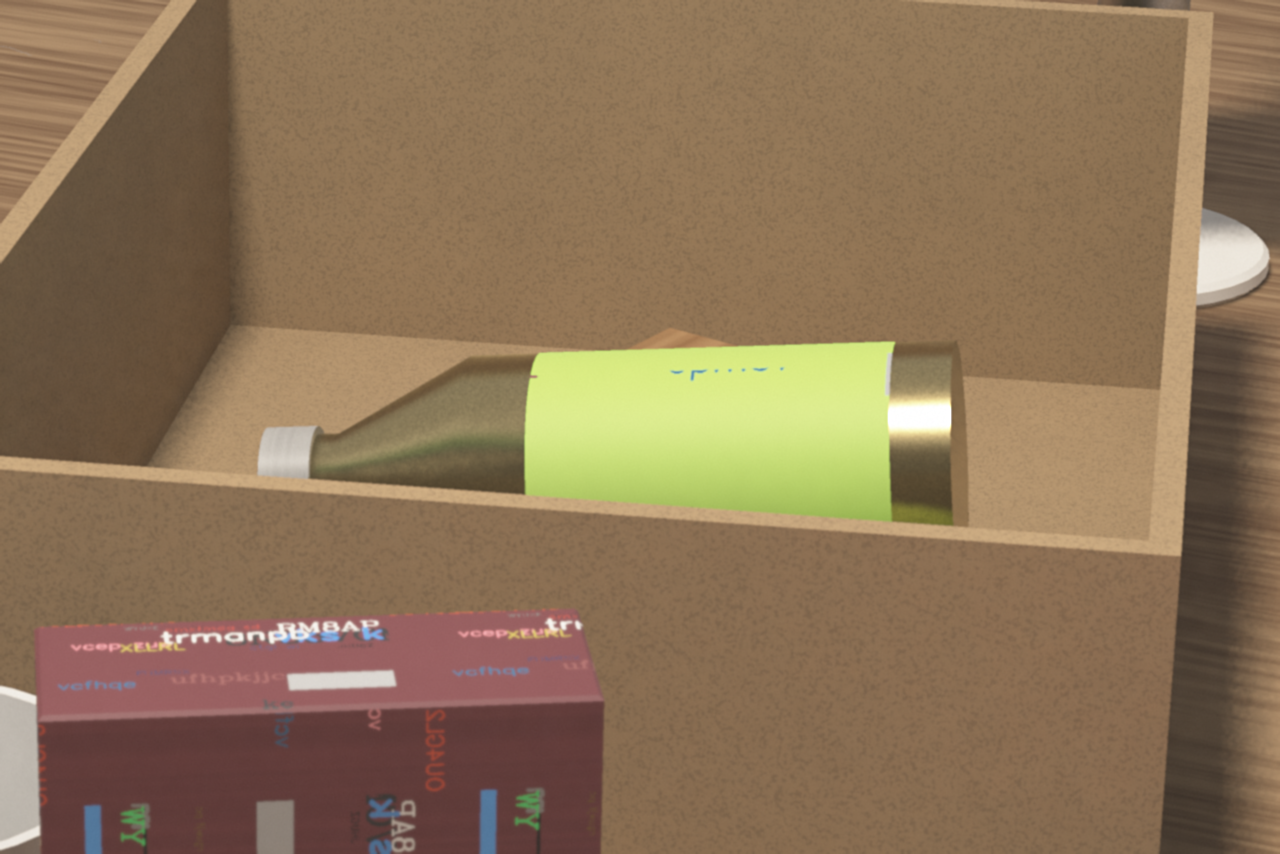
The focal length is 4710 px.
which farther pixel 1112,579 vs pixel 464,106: pixel 464,106
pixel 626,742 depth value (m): 1.05
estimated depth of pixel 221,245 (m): 1.43
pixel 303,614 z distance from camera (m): 1.05
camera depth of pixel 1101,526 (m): 1.32
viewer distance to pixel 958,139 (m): 1.40
